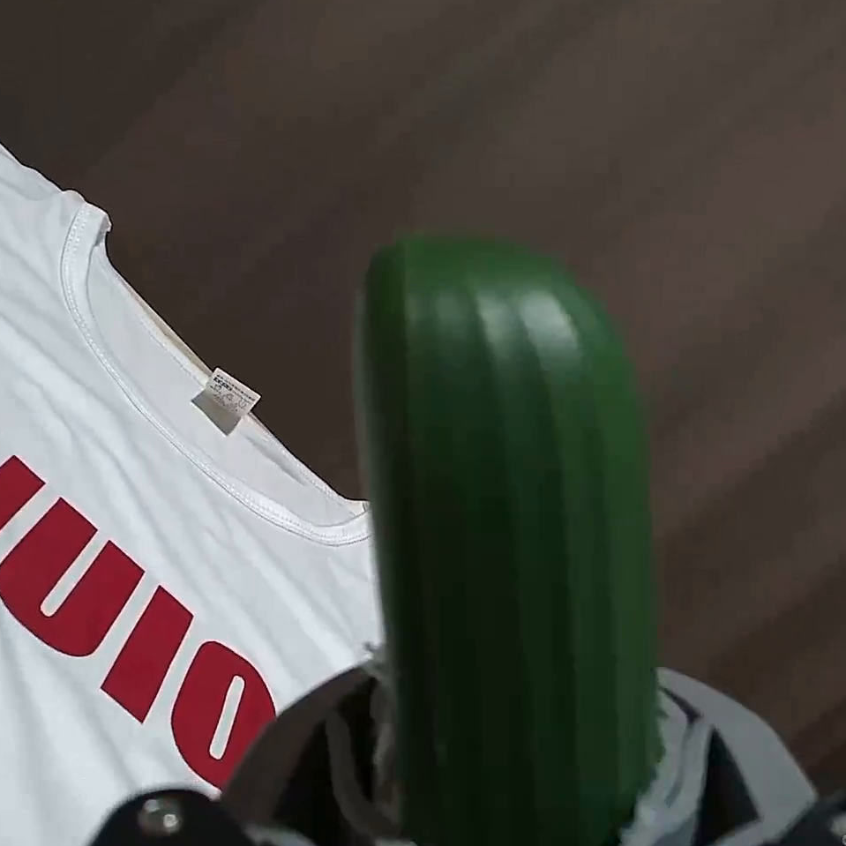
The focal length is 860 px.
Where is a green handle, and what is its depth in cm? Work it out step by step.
Position in the image: (492, 373)
Edges: (385, 669), (656, 641)
Apparent size = sqrt((656 - 385)^2 + (669 - 641)^2) = 272 px
Real size: about 2.8 cm
Distance from the camera = focal length * real size / apparent size = 860 * 2.8 / 272 = 8.9 cm
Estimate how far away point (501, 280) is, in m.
0.085
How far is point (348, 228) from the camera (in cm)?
100.0
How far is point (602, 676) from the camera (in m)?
0.085
